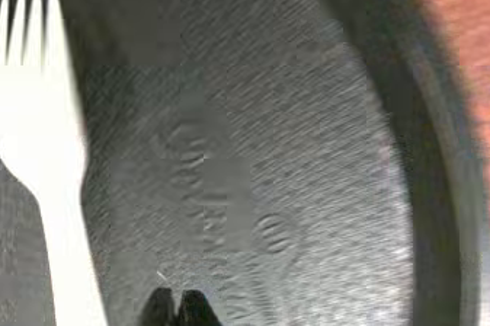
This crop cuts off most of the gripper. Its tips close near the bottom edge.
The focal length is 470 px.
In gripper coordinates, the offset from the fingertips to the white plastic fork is 4 centimetres to the left, 2 centimetres up and 5 centimetres forward.
